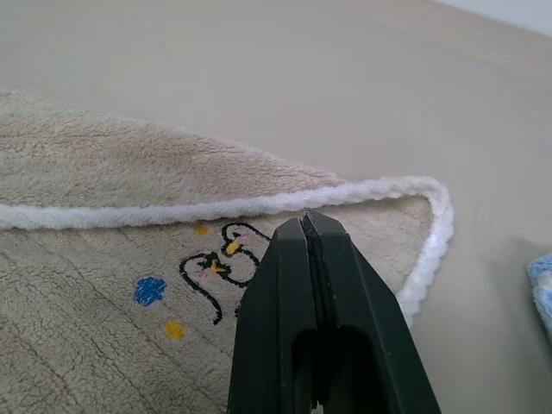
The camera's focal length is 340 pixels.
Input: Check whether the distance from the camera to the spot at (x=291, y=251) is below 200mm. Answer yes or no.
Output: yes
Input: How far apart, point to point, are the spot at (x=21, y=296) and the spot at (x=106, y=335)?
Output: 30mm
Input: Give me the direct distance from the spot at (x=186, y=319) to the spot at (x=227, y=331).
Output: 13mm
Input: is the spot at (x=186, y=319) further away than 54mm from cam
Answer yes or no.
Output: yes
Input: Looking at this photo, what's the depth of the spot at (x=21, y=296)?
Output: 100mm
